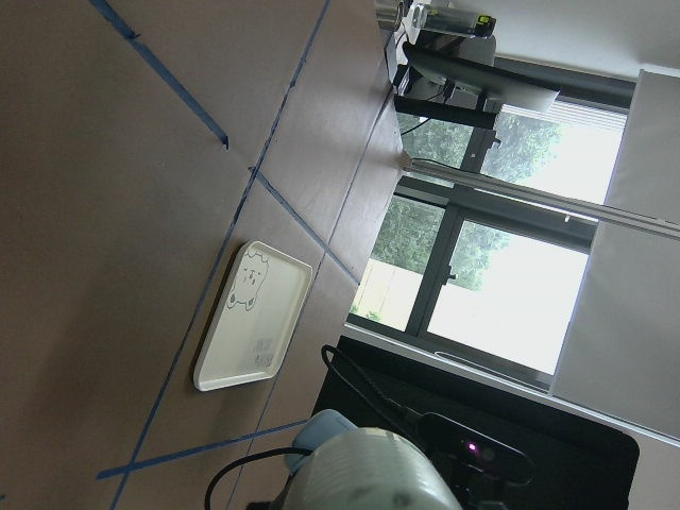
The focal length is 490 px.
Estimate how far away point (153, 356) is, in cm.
56.5
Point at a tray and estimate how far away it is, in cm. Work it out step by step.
Location: (266, 289)
Opposite edges: (231, 385), (279, 252)
Size in the image = √((279 − 231)² + (385 − 252)²) = 141 px
Physical size ≈ 22.4 cm
Distance = focal length × physical size / size in the image = 490 × 22.4 / 141 = 77.8 cm
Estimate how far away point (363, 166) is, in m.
1.11
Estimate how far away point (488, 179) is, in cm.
140.5
